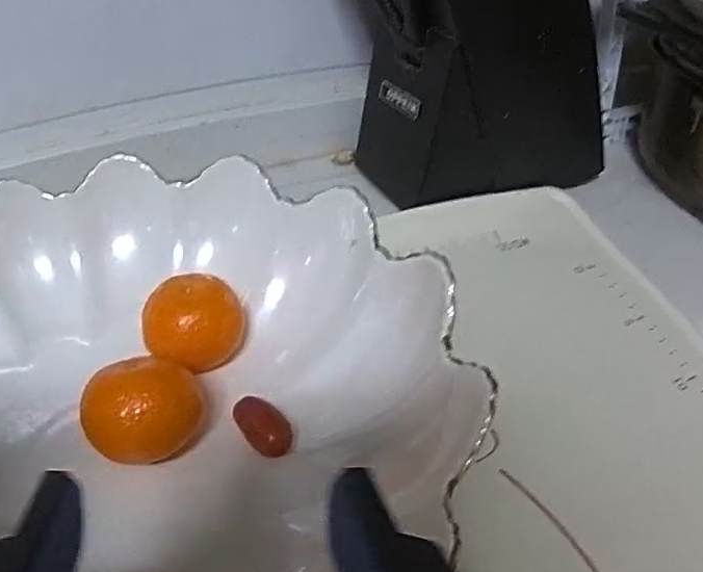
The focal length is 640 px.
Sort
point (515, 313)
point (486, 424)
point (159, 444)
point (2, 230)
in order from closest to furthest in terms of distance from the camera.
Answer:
point (486, 424), point (159, 444), point (2, 230), point (515, 313)

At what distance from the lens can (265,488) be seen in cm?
23.8

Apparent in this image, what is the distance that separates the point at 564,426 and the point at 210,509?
0.530 ft

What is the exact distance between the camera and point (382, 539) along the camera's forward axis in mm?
98

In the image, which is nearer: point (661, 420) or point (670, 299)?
point (661, 420)

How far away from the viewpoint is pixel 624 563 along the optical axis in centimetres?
22.7

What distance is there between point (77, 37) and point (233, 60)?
0.107 metres

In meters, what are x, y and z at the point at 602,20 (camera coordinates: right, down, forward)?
(0.202, -0.200, 0.438)

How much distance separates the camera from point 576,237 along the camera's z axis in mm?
398

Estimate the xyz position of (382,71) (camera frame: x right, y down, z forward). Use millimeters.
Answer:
(24, -139, 404)

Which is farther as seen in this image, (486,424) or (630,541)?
(630,541)

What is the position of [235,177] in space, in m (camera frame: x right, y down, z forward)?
(-0.055, -0.053, 0.307)

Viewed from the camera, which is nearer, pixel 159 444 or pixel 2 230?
pixel 159 444

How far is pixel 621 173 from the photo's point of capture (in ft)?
1.582

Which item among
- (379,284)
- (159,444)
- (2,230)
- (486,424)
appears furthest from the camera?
(2,230)

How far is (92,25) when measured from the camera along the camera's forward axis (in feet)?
1.170

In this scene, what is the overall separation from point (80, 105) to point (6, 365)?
192mm

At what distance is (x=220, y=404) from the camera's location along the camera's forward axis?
0.269 m

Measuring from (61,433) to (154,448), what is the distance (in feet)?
0.187

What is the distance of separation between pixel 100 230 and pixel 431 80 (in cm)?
20.4

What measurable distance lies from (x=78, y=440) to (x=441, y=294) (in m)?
0.161

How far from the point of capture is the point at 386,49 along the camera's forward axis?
39.4 centimetres

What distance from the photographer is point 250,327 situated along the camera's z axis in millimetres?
292
